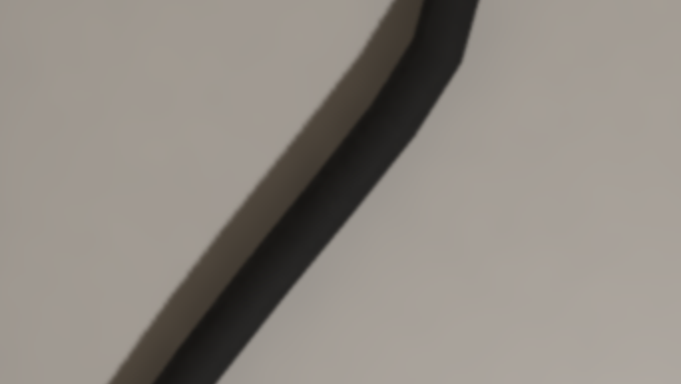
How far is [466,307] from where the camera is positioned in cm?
18.4

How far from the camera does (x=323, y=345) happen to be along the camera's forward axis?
18.5cm

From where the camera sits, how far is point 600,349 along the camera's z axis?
18.5 cm

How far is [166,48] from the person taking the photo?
0.578 feet

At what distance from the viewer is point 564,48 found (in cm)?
17.5

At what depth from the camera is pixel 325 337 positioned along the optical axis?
0.608 feet

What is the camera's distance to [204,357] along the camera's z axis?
0.588 feet

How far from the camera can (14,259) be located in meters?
0.184
